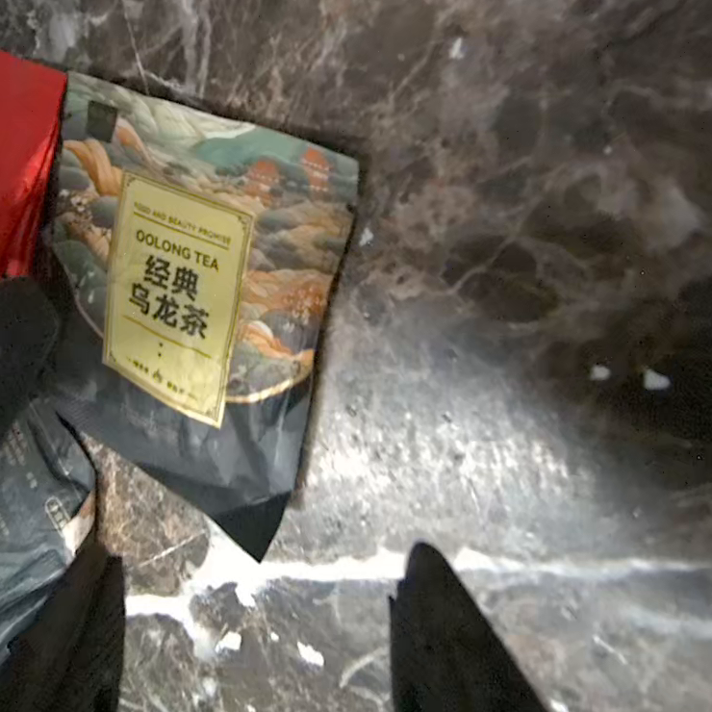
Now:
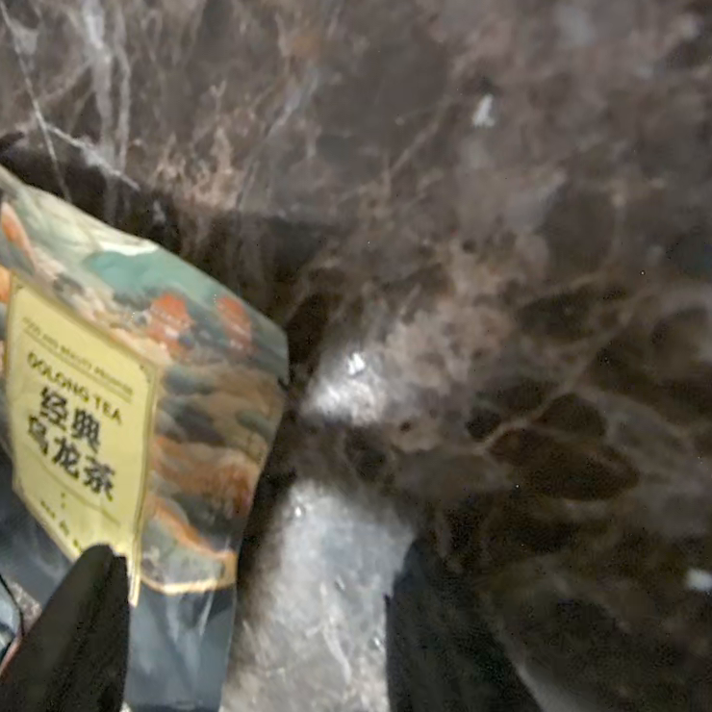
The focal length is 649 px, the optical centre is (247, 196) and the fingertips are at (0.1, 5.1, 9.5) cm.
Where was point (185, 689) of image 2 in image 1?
[261, 484]
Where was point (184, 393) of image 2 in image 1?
[273, 232]
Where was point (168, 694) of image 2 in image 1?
[246, 495]
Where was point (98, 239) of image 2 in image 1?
[204, 130]
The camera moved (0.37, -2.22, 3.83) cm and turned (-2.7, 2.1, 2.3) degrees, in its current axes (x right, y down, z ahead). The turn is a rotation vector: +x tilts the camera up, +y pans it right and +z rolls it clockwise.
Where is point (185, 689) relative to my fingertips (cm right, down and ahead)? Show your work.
Match in image 1: (261, 484)
Lens distortion: small
With the camera's turn undone = (261, 484) rotated by (2.7, -2.1, -2.3) degrees = (248, 448)
Shift in y = 448 - 689 = -241 px
Pixels from centre = 448 - 196 = 252 px
Depth = (focal length * move down - pixels from centre * move ahead) / shift = (649 * (-2.22) - 252 * 3.83) / (-241) = (-1440.78 - 965.16) / (-241) = -2405.94 / (-241) = 10.0 cm
Right of the camera ~ -1.0 cm
Down from the camera ~ 7.1 cm
From the fingertips = (right, down, depth) - fingertips = (-1.0, 7.1, 10.0) - (0.1, 5.1, 9.5) = (-1.1, 2.0, 0.5) cm
Between the fingers? no
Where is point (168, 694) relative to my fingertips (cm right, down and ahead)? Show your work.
Match in image 1: (246, 495)
Lens distortion: small
With the camera's turn undone = (246, 495) rotated by (2.7, -2.1, -2.3) degrees = (234, 459)
Shift in y = 459 - 694 = -235 px
Pixels from centre = 459 - 196 = 263 px
Depth = (focal length * move down - pixels from centre * move ahead) / shift = (649 * (-2.22) - 263 * 3.83) / (-235) = (-1440.78 - 1007.29) / (-235) = -2448.07 / (-235) = 10.4 cm
Right of the camera ~ -1.3 cm
Down from the camera ~ 7.4 cm
From the fingertips = (right, down, depth) - fingertips = (-1.3, 7.4, 10.4) - (0.1, 5.1, 9.5) = (-1.4, 2.3, 0.9) cm
Between the fingers? no
